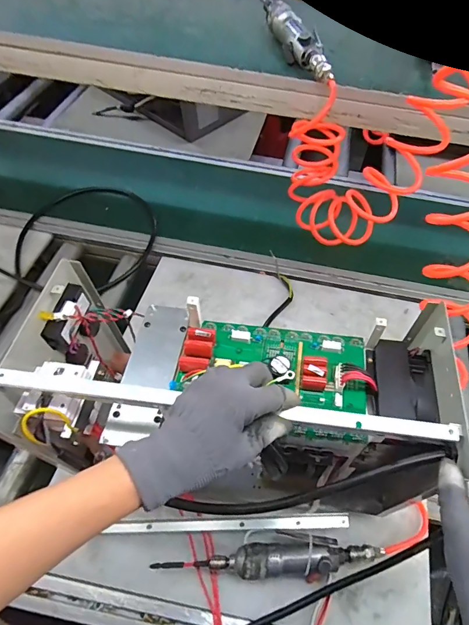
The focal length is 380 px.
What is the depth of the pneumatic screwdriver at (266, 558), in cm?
53.9
